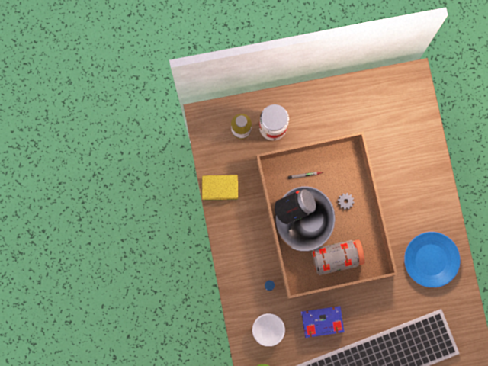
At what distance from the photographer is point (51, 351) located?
3924 millimetres

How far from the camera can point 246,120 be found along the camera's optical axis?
3.09 meters

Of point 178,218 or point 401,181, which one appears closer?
point 401,181

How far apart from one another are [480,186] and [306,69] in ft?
3.46

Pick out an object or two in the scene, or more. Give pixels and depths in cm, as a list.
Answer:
- gear (348,199): 316.4 cm
- bottle (241,126): 308.4 cm

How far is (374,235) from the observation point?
3.16 metres

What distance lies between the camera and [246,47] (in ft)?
9.61

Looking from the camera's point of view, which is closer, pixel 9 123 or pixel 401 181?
pixel 401 181

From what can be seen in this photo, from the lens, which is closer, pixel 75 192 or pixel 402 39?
pixel 402 39

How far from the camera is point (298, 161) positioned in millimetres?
3191

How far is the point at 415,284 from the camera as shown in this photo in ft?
10.33

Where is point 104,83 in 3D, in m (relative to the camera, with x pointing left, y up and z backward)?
(0.493, 0.352, -4.054)

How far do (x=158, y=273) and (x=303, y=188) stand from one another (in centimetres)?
100.1

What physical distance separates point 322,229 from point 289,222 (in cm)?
9.9

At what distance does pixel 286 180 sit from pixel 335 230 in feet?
0.64

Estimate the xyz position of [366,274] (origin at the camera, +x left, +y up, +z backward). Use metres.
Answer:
(-0.337, -0.251, -3.148)

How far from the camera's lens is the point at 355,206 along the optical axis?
3.17 meters

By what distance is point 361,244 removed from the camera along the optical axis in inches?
124.38
